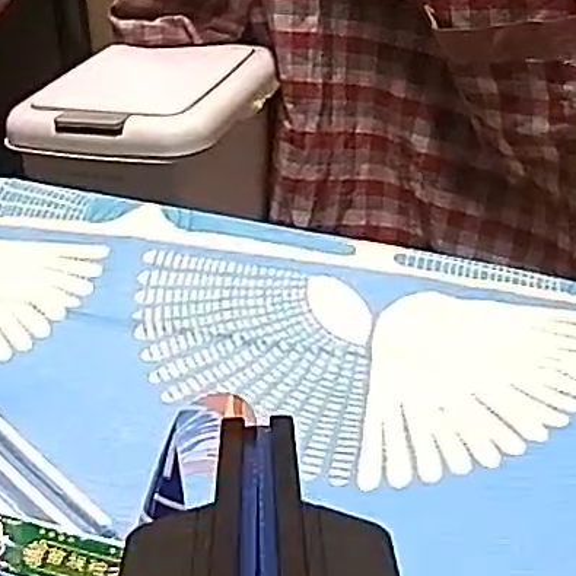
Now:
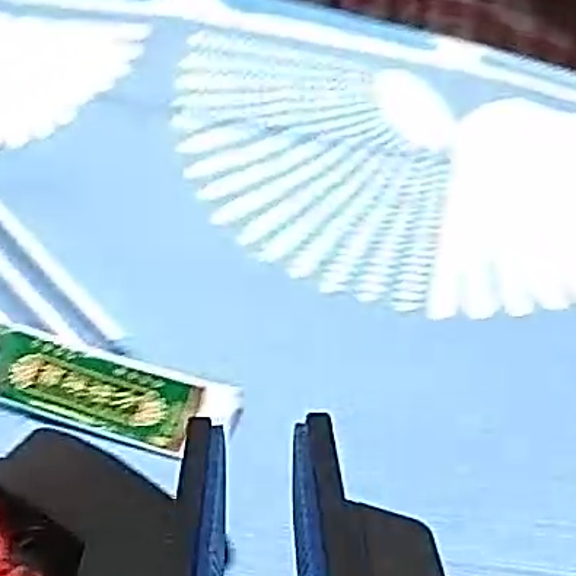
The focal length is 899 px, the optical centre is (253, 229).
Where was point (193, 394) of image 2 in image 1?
hidden
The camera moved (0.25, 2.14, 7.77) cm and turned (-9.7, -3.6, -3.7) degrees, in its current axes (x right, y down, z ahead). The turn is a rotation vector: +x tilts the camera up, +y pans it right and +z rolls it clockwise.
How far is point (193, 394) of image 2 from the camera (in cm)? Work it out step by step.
Match in image 1: hidden, so can't triangulate
Depth by eye: about 28.8 cm
